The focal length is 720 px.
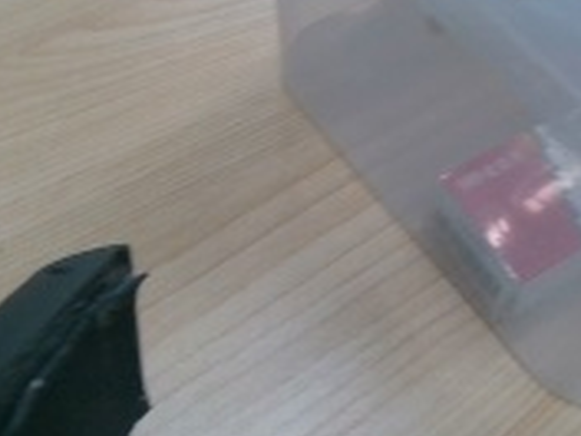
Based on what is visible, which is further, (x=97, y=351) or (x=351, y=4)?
(x=351, y=4)

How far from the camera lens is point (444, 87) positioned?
0.178 m

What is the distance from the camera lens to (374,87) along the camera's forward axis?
204 millimetres

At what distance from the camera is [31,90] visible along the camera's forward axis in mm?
258

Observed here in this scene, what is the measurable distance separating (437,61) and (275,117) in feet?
0.288

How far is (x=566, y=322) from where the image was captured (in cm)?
17.8

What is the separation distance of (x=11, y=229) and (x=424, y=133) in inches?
5.12

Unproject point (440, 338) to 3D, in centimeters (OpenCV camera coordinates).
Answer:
(4.4, 3.5, 20.6)

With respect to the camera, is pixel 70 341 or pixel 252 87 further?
pixel 252 87

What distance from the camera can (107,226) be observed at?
229 mm

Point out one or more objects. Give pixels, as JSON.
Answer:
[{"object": "red label", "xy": [519, 196]}]

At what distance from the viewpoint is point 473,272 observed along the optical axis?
0.661 feet

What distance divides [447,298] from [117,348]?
14.3 cm

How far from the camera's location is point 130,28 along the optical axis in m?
0.275

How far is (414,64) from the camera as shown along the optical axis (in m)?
0.184

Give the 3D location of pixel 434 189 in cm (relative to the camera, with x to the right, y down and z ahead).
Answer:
(4.1, -0.8, 20.2)

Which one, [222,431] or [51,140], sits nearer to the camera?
[222,431]

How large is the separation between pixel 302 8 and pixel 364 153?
0.048 meters
